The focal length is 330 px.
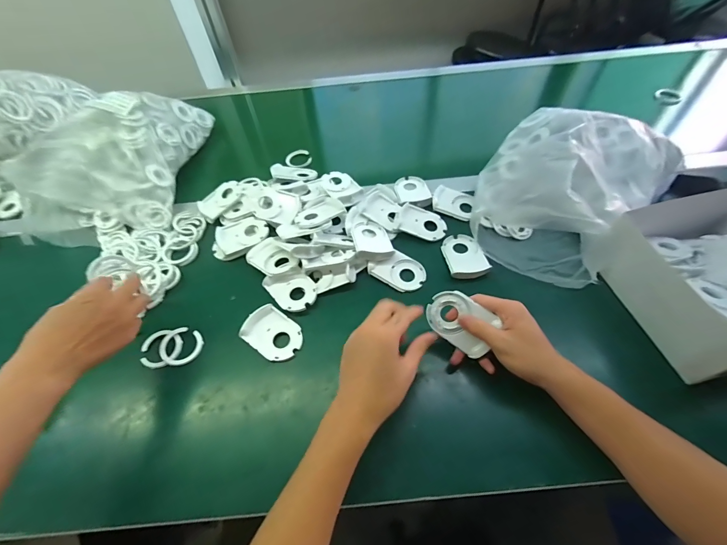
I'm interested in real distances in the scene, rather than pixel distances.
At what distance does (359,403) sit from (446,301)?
0.527ft

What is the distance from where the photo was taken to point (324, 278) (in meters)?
0.49

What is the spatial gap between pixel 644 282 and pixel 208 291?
0.59 meters

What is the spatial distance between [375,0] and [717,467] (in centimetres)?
231.3

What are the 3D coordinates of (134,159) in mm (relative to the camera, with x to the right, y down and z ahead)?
(-403, -198, 577)

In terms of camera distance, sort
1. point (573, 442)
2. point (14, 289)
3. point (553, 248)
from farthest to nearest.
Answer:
1. point (14, 289)
2. point (553, 248)
3. point (573, 442)

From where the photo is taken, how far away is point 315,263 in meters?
0.48

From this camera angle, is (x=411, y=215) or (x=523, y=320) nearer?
(x=523, y=320)

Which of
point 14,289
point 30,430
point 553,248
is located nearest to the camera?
point 30,430

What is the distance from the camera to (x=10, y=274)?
2.051 ft

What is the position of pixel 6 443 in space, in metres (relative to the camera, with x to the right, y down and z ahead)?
(-0.287, 0.138, 0.264)

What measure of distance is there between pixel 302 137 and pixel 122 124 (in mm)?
1878

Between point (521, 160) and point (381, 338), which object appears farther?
point (521, 160)

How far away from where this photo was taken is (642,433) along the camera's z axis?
1.000ft

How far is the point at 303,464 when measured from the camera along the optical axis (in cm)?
30.8

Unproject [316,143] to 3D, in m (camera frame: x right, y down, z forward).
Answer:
(-0.342, -0.939, 2.386)

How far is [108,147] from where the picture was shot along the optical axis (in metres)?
0.59

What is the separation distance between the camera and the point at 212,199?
59.0 centimetres

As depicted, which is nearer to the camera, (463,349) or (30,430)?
(30,430)

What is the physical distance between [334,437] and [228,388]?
0.18 metres

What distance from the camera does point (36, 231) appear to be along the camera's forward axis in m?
0.56

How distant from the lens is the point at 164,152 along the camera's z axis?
0.61 metres

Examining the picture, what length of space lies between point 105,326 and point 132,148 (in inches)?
15.43
